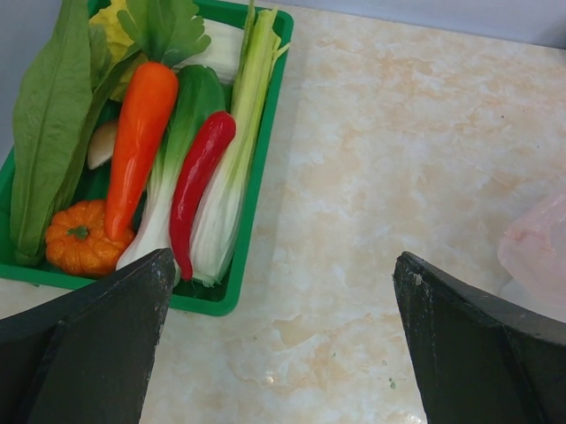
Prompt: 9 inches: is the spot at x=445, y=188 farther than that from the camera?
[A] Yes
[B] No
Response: A

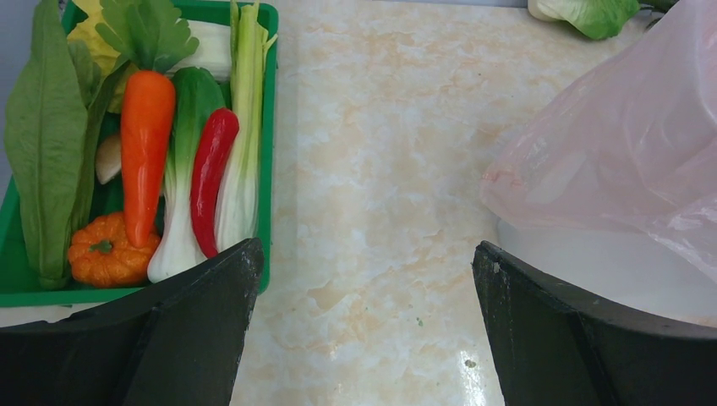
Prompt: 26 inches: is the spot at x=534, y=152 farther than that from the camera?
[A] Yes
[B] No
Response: B

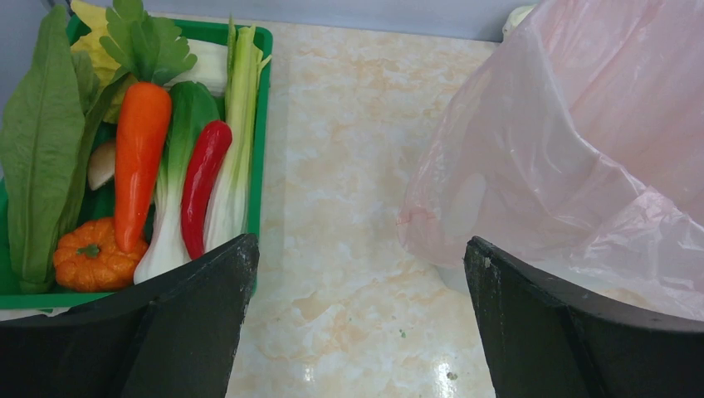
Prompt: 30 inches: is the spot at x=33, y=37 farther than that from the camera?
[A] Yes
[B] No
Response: B

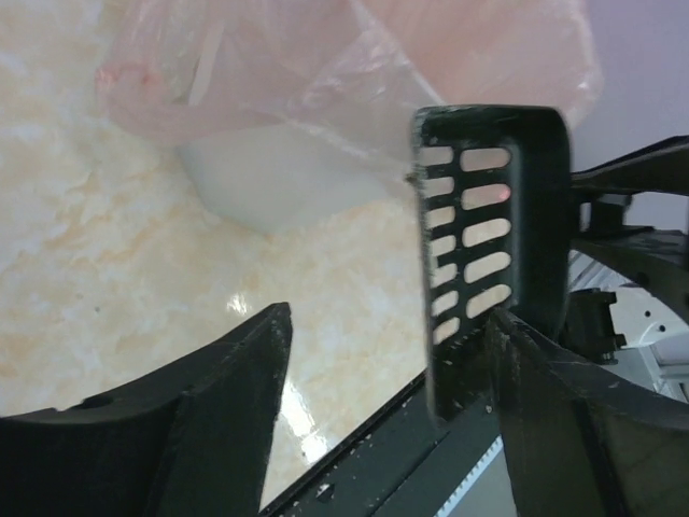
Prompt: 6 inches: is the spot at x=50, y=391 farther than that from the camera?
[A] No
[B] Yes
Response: B

